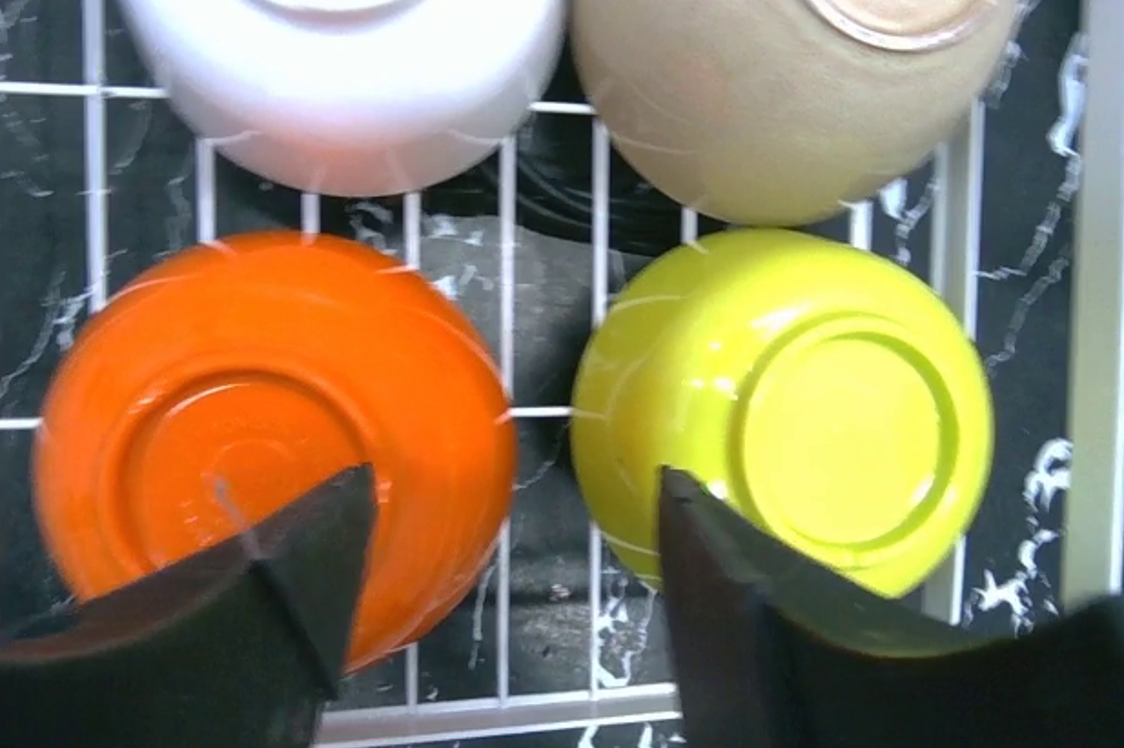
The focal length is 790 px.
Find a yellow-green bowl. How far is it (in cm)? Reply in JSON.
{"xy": [782, 377], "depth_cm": 17.9}
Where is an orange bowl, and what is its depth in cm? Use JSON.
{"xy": [277, 366], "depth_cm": 15.7}
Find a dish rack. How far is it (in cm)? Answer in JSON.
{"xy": [1119, 181], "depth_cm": 18.4}
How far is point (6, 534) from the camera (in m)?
0.239
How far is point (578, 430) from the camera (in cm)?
21.4
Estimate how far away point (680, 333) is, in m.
0.188
